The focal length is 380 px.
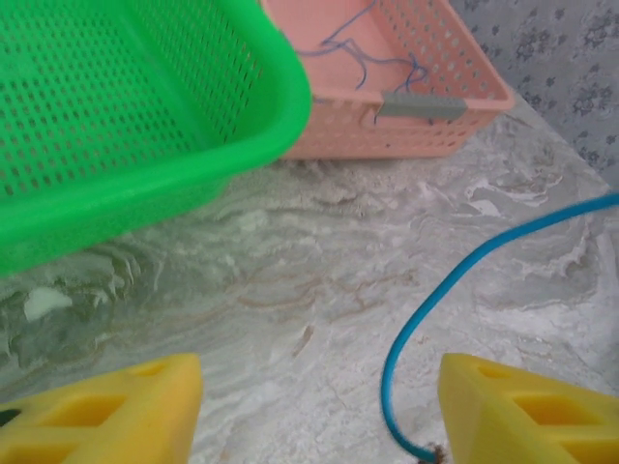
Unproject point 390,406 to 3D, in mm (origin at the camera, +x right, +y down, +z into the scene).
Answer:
(47, 109, 236)

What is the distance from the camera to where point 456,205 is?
1.179 ft

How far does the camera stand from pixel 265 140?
0.19 m

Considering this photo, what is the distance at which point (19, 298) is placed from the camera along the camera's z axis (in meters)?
0.20

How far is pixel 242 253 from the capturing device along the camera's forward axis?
0.851 ft

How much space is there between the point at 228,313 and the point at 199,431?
6.6 cm

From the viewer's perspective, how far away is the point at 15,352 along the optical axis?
189mm

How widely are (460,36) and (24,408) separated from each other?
16.41 inches

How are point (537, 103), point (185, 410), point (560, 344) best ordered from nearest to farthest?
point (185, 410), point (560, 344), point (537, 103)

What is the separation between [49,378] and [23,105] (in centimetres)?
18.2

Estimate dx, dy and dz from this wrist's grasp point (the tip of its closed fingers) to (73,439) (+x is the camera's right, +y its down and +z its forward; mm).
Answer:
(-38, -3, -35)

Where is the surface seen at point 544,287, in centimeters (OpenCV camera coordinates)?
(21.0, 5.0, 34.4)

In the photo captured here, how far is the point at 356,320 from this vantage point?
264 mm

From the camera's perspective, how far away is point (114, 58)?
299mm

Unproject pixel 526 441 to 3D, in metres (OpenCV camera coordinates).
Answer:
(0.032, 0.032, 0.057)

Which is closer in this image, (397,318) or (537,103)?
(397,318)

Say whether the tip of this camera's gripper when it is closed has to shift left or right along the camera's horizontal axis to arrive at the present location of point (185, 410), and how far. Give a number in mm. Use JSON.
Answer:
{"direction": "left", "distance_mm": 30}

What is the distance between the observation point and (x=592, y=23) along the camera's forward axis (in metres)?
0.49

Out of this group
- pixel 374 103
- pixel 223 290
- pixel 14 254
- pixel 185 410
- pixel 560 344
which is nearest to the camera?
pixel 185 410

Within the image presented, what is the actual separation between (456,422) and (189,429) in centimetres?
6.0

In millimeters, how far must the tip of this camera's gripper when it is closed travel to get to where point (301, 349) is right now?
153

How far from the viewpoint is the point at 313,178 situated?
0.32 m

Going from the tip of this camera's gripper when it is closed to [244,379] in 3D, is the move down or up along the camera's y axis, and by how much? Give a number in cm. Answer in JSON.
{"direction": "down", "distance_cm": 5.0}

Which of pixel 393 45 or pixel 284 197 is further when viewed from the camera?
pixel 393 45

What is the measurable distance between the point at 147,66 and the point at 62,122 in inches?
3.38

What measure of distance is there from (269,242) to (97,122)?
148 millimetres
